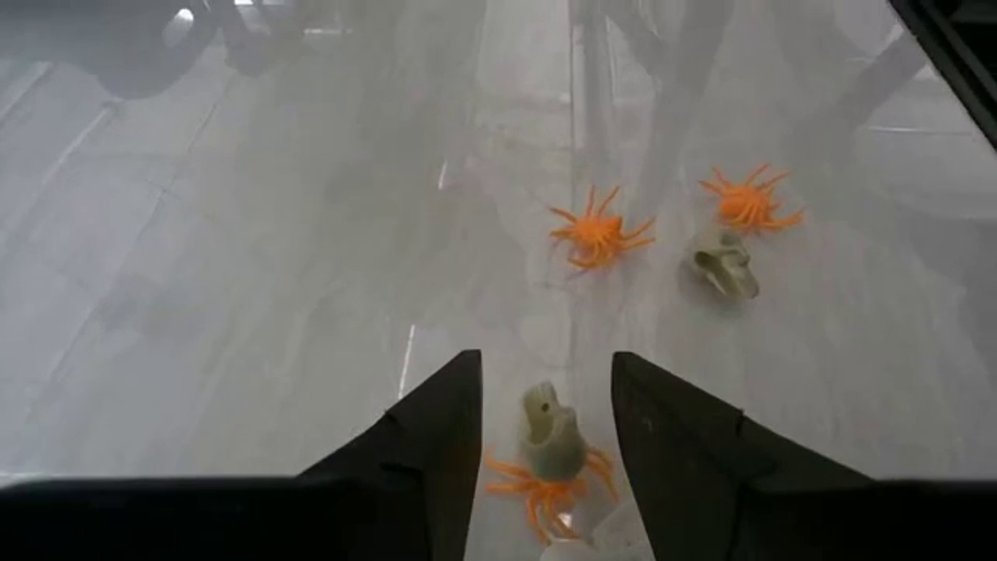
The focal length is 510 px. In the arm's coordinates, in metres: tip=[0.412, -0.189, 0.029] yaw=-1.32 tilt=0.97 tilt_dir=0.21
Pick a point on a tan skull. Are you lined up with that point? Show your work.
Tan skull: pixel (549, 432)
Where the gripper would land if lowered straight down: (539, 411)
Gap right in the picture: about 0.003 m
Gap up in the picture: about -0.006 m
Picture right, in the arm's axes = (cos(yaw), sin(yaw)) = (cos(-1.32), sin(-1.32)) = (0.248, -0.969)
Picture up, in the arm's axes = (-sin(yaw), cos(yaw)) = (0.969, 0.248)
Move = gap right * picture right + gap up * picture up = 0.003 * (0.248, -0.969) + (-0.006) * (0.969, 0.248) = (-0.005, -0.004) m
New position = tip + move = (0.412, -0.189) + (-0.005, -0.004) = (0.407, -0.193) m
Distance to move = sqrt((-0.005)^2 + (-0.004)^2) = 0.006 m
Lined up (within 0.02 m)? 0.006 < 0.02, so yes
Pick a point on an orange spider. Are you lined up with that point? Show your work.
Orange spider: pixel (536, 491)
Where the gripper would land if lowered straight down: (539, 411)
Gap right in the picture: about -0.001 m
Gap up in the picture: about -0.018 m
Picture right, in the arm's axes = (cos(yaw), sin(yaw)) = (cos(-1.32), sin(-1.32)) = (0.248, -0.969)
Picture up, in the arm's axes = (-sin(yaw), cos(yaw)) = (0.969, 0.248)
Move = gap right * picture right + gap up * picture up = -0.001 * (0.248, -0.969) + (-0.018) * (0.969, 0.248) = (-0.018, -0.003) m
New position = tip + move = (0.412, -0.189) + (-0.018, -0.003) = (0.394, -0.192) m
Distance to move = sqrt((-0.018)^2 + (-0.003)^2) = 0.018 m
Lined up (within 0.02 m)? 0.018 < 0.02, so yes
